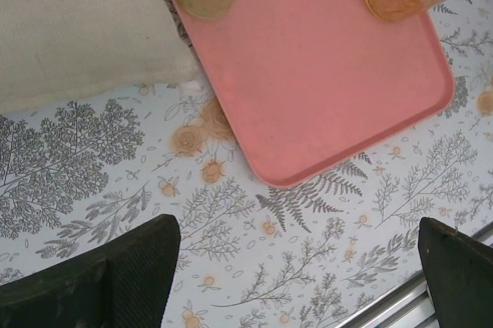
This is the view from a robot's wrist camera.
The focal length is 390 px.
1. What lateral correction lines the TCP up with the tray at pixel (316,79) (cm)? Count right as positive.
1.9
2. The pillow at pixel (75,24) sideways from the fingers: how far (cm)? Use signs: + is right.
-14.9
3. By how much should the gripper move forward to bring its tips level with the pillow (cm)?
16.0
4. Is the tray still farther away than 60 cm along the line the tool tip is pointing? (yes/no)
No.
